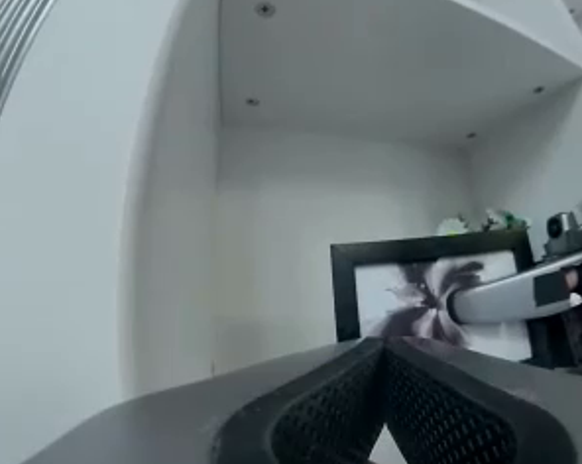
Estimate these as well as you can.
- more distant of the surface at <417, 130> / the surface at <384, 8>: the surface at <417, 130>
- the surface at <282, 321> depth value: 32.7cm
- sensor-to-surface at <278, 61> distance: 25.1cm
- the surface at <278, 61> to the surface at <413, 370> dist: 26.5cm
